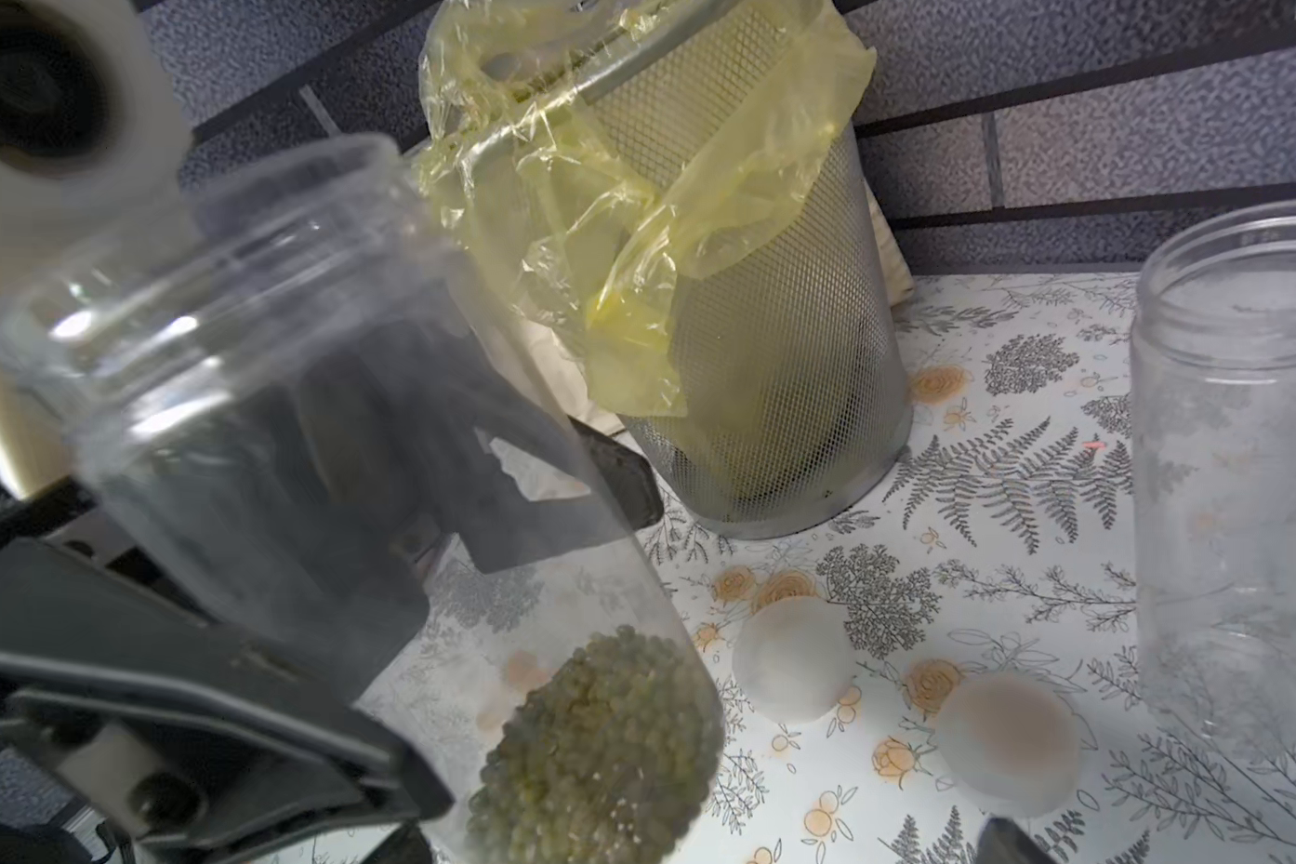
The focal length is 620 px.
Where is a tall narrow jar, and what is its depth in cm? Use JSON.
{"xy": [1262, 481], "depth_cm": 16.7}
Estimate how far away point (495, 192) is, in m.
0.28
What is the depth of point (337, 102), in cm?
59.4
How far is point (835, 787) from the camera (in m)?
0.30
